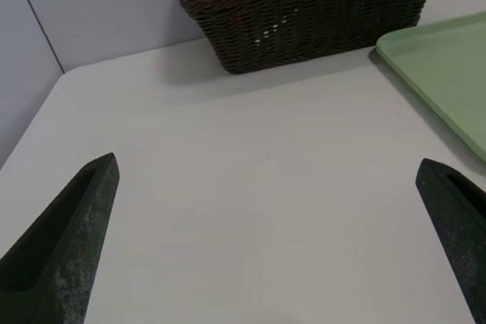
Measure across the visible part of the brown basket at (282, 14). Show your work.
Physical size ≈ 25.7 cm
Edge pixels: (188, 13), (419, 13)
Size in the image = 419 − 188 = 231 px
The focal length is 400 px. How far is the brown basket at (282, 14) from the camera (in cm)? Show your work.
Distance from the camera = focal length × physical size / size in the image = 400 × 25.7 / 231 = 44.5 cm
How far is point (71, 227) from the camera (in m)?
0.090
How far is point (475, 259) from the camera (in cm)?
9.4
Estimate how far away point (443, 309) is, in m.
0.209
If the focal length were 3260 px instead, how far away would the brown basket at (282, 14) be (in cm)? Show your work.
Distance from the camera = focal length × physical size / size in the image = 3260 × 25.7 / 231 = 362.7 cm
